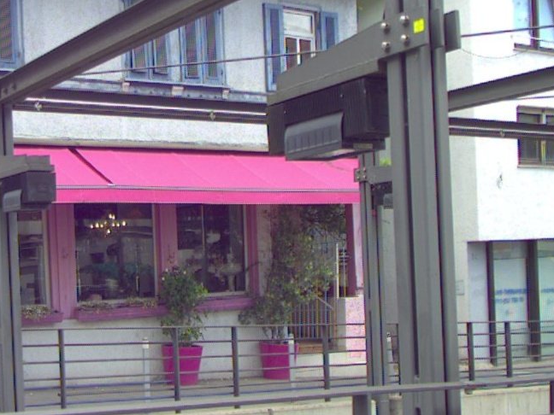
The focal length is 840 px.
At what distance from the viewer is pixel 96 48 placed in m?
3.76

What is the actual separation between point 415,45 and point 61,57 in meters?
2.05

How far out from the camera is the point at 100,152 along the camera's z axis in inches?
497

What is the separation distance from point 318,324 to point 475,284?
514 inches

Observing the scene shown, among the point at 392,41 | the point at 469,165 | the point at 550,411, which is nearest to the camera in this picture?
the point at 392,41

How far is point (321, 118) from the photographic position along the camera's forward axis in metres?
2.58

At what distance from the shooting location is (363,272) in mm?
20670

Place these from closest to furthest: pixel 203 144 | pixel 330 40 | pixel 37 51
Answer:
pixel 330 40 → pixel 37 51 → pixel 203 144

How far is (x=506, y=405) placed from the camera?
7.39 meters

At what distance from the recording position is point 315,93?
258cm

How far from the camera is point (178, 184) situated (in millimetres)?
12364

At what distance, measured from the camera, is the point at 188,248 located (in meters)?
16.4

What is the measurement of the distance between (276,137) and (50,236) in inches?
408

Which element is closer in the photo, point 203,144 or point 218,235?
point 203,144

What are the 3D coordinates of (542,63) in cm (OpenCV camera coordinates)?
(153, -81, 557)

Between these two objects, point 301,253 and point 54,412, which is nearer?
point 54,412

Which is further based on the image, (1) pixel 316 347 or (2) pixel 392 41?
(1) pixel 316 347

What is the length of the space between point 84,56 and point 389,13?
1.87 m

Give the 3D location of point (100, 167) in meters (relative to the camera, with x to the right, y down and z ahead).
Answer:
(-2.51, -0.56, 11.84)

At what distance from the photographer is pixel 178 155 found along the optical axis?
13.5 m

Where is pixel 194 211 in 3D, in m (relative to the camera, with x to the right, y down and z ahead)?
(-1.68, 0.07, 17.03)

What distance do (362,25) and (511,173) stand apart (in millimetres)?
17580

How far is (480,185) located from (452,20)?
16.7 metres
